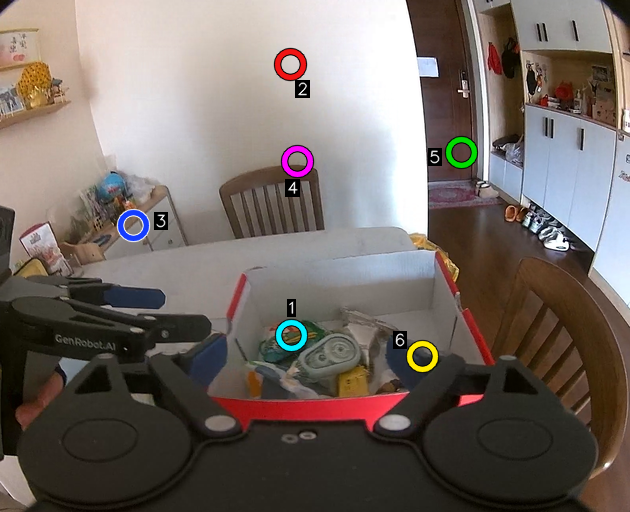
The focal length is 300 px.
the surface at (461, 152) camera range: 269.5 cm
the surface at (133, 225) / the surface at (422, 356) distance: 126.0 cm
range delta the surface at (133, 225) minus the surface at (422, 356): 96.4 cm
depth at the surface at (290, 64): 106.5 cm
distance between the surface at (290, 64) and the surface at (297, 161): 45.3 cm
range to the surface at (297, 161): 130.3 cm
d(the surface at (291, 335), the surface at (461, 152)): 304.1 cm
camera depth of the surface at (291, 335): 38.2 cm
